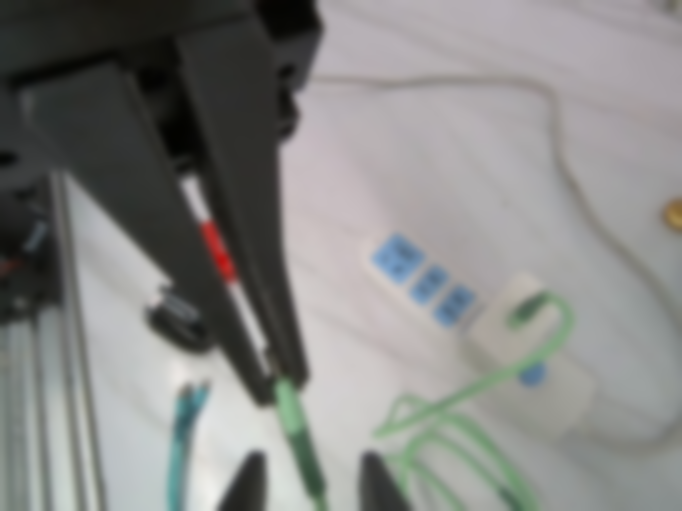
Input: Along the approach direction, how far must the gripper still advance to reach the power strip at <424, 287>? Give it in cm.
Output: 19.1 centimetres in the pointing direction.
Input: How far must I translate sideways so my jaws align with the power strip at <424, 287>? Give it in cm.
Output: Looks like 9.0 centimetres to the right.
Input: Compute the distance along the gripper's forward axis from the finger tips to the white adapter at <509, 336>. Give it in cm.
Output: 11.0 centimetres forward.
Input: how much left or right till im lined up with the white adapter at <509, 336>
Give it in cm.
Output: About 11.6 centimetres to the right.
